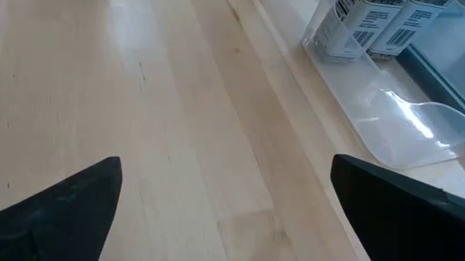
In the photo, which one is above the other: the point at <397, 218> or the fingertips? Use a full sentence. The fingertips appear above the point at <397, 218> in the photo.
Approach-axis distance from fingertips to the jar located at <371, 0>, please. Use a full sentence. Projected onto the approach axis, the distance from the fingertips to the jar located at <371, 0> comes to 0.189 metres.
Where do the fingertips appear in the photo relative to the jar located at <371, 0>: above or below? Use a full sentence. In the photo, the fingertips are below the jar located at <371, 0>.
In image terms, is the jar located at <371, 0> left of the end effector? no
